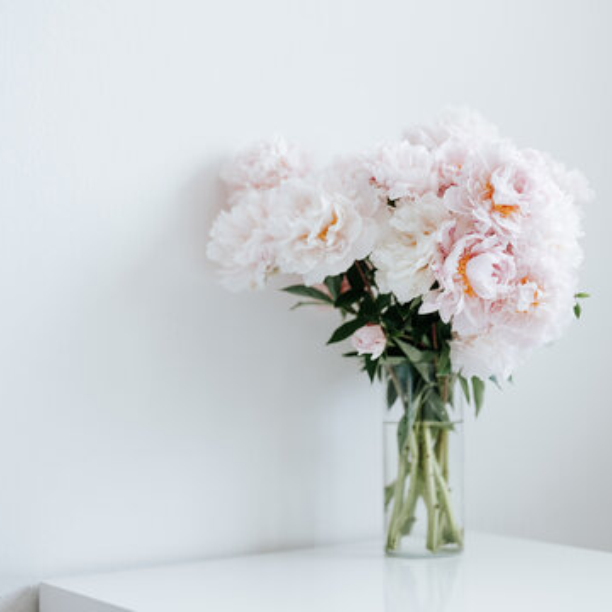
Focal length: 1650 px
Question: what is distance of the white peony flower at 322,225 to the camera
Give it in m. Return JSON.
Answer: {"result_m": 1.75}

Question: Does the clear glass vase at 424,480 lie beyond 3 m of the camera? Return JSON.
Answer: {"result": false}

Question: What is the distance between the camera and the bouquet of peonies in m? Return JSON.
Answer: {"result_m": 1.75}

